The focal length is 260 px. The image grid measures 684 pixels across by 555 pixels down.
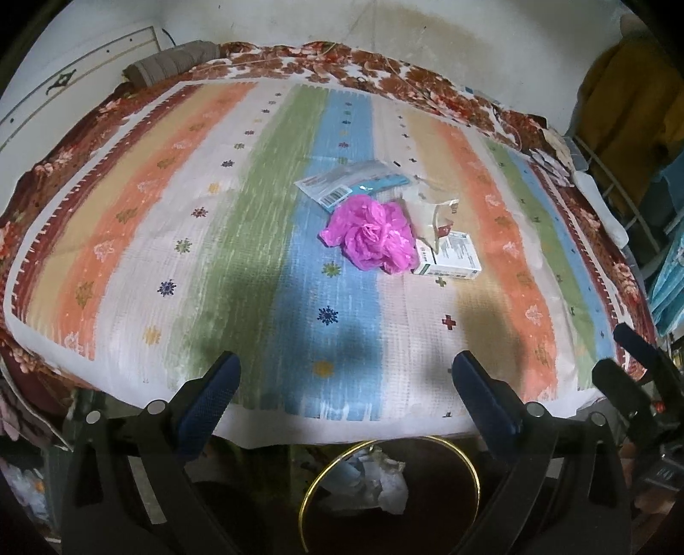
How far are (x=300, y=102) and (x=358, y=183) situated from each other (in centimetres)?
37.7

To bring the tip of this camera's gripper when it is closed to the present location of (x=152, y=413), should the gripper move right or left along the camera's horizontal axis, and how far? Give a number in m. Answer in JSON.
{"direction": "left", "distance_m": 0.063}

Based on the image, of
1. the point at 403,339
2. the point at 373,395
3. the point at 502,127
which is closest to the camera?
the point at 373,395

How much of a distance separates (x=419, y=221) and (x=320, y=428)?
0.26 m

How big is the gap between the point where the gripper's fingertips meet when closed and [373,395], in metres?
0.14

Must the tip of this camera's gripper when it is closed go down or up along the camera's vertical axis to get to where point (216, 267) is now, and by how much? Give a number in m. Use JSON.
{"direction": "up", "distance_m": 0.052}

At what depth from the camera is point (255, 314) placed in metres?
0.26

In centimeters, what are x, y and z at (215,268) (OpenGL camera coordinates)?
(-15.1, 1.6, -27.7)

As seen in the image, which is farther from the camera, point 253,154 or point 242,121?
point 242,121

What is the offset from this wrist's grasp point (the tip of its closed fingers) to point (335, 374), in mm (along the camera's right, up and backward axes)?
(-10, -56, -117)

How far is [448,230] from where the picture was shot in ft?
1.07

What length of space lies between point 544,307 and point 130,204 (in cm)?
70.6

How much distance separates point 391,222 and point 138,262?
316 millimetres

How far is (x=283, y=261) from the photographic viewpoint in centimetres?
30.1

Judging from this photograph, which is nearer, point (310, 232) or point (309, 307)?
point (309, 307)

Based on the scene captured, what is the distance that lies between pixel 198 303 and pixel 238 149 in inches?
11.79

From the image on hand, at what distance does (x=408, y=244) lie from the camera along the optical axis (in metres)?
0.29

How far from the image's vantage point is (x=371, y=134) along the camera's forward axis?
0.51 metres

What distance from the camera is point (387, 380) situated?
9.95 inches

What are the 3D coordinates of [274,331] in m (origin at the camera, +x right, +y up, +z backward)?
(-0.072, -0.050, -0.257)

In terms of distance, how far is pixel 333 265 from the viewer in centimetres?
31.3

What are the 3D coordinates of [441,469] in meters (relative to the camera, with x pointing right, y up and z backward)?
(0.156, -0.307, -0.329)

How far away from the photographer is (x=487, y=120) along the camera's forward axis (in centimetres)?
79.2

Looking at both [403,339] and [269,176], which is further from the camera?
[269,176]

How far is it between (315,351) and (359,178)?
10.50 inches

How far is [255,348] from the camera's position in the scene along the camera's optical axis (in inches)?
9.63

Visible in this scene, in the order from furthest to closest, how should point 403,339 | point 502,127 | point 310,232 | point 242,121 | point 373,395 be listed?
point 502,127
point 242,121
point 310,232
point 403,339
point 373,395
